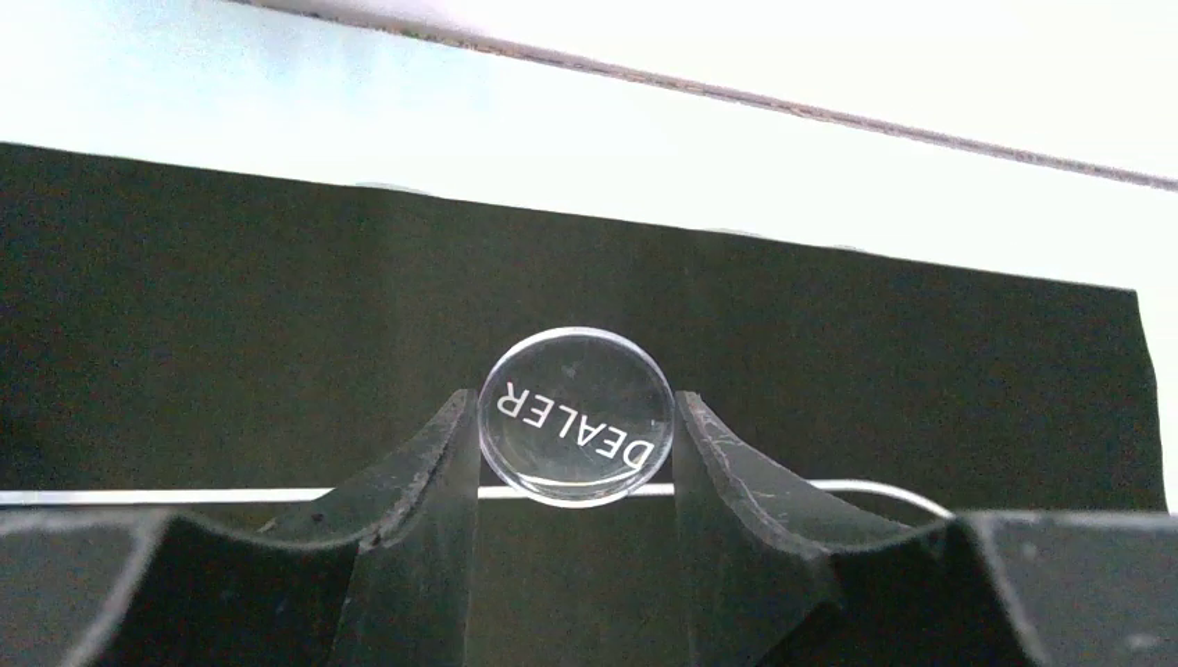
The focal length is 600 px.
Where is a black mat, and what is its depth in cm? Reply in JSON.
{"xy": [210, 307], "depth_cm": 22.2}
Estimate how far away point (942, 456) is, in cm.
31.9
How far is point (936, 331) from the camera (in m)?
0.332
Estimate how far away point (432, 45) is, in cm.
26.4
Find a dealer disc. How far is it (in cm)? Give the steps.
Location: (577, 396)
Edge pixels: (577, 327), (577, 507)
Size in pixels = 507 - 327 = 180 px
Physical size: about 4.4 cm
Distance from the camera = focal length * physical size / size in pixels = 600 * 4.4 / 180 = 14.7 cm
